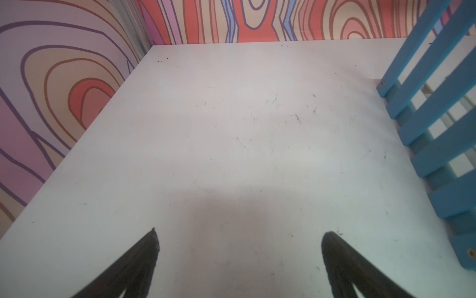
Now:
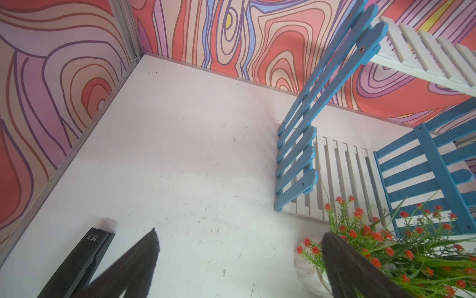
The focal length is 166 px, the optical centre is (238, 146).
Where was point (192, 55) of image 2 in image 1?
[211, 32]
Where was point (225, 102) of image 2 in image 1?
[268, 70]
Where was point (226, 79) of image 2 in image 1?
[263, 45]
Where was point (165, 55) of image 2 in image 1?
[179, 43]
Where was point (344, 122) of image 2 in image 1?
out of view
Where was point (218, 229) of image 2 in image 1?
out of view
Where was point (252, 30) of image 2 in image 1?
out of view
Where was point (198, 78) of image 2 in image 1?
[222, 52]
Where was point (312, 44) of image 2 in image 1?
out of view
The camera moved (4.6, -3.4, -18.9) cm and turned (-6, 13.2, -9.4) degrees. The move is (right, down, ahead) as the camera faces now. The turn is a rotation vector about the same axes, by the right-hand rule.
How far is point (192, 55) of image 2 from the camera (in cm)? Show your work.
Same point in image 1: (211, 32)
Lens distortion: small, but non-square pixels can throw off triangulation
Depth ≈ 52.1 cm
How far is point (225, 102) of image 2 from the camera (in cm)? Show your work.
Same point in image 1: (268, 70)
Lens distortion: small
Corrected for the turn = (268, 70) rotated by (6, -13.2, 9.4) degrees = (244, 53)
Parallax in y = 53 − 102 = -49 px
Pixels from centre = 53 − 146 = -93 px
Depth = (focal length × move down − pixels from centre × move ahead) / parallax = (166 × (-3.4) − (-93) × (-18.9)) / (-49) = (-564.4 − 1757.7) / (-49) = -2322.1 / (-49) = 47.4 cm
